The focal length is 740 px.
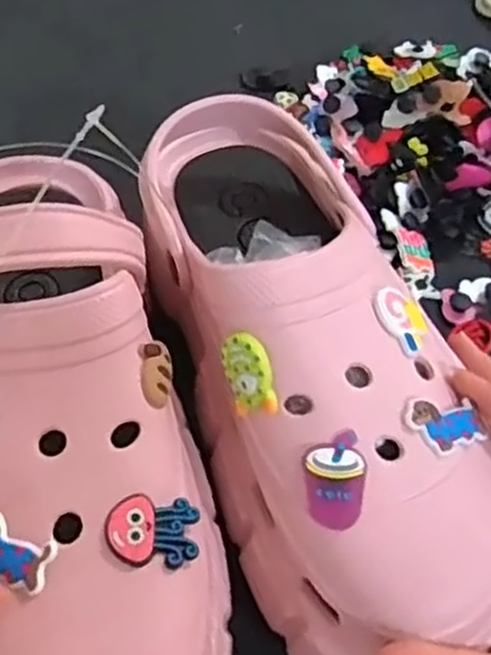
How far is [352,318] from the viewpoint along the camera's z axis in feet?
0.901

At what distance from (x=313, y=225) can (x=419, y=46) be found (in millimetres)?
220

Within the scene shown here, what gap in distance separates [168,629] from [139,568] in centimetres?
1.9

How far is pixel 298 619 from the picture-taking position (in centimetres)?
27.2

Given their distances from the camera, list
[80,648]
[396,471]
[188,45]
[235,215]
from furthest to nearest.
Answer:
[188,45] → [235,215] → [396,471] → [80,648]

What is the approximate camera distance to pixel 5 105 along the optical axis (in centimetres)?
47.5

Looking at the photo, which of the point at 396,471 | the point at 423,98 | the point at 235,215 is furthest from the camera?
the point at 423,98

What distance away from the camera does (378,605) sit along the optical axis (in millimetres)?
250

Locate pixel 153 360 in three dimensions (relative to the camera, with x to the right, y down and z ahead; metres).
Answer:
(-0.032, 0.010, 0.263)

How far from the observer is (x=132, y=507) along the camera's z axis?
0.810ft

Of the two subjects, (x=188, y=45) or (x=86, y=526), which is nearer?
(x=86, y=526)

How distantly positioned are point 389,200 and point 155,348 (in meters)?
0.210

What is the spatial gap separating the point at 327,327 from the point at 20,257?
0.109m

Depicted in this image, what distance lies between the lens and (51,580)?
24.0cm

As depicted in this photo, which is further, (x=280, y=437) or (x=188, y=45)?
(x=188, y=45)

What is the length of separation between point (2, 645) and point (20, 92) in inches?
14.27

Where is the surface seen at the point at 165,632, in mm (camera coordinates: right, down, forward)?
(-24, 91, 240)

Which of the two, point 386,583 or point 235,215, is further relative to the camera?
point 235,215

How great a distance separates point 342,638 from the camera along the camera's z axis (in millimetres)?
259

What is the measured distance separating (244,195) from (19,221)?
137 millimetres

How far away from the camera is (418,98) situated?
43.9cm

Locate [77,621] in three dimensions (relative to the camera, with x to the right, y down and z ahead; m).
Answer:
(-0.051, 0.087, 0.238)

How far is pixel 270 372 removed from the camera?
0.261 m
